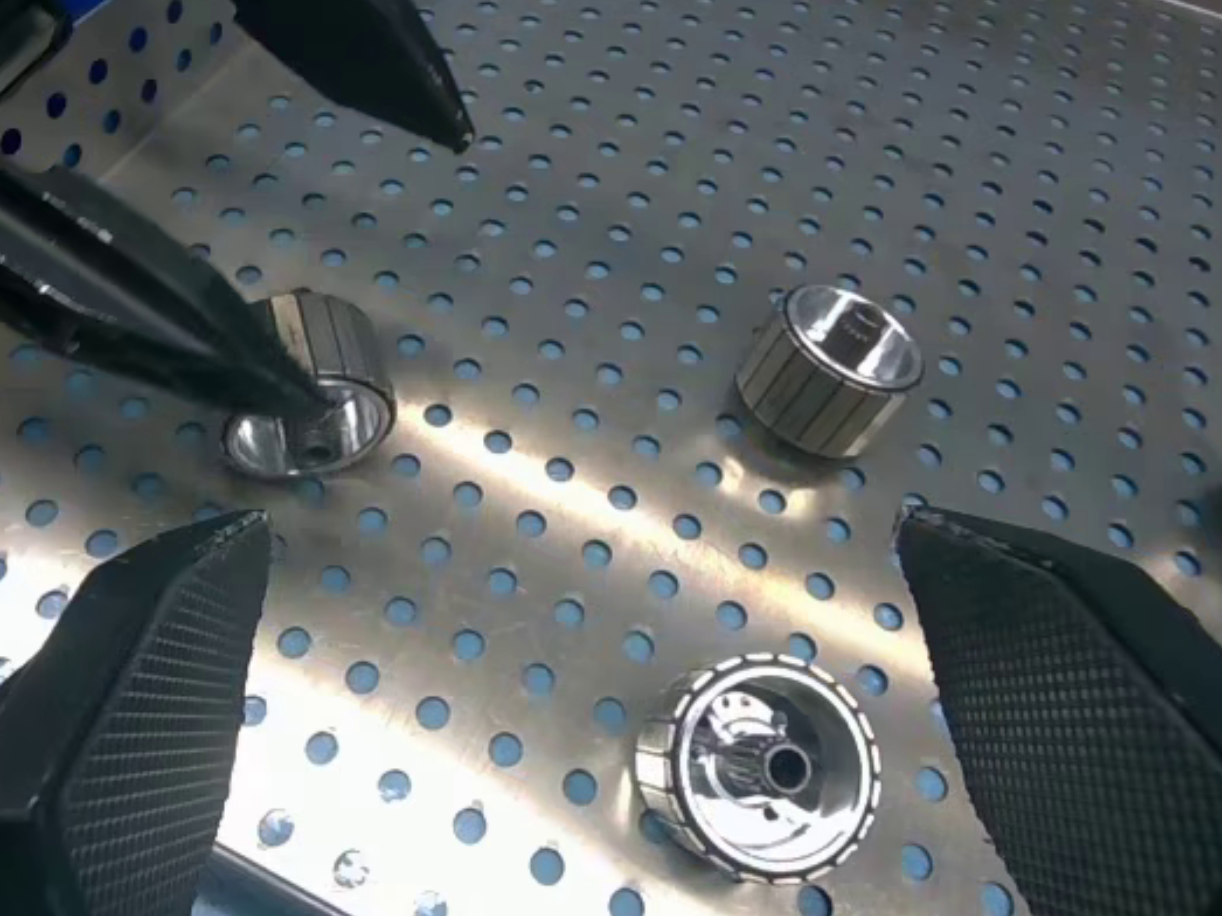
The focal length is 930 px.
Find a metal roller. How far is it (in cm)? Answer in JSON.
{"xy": [830, 370], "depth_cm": 20.1}
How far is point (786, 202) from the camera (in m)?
0.273
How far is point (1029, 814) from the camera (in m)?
0.078
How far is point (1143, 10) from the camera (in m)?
0.356
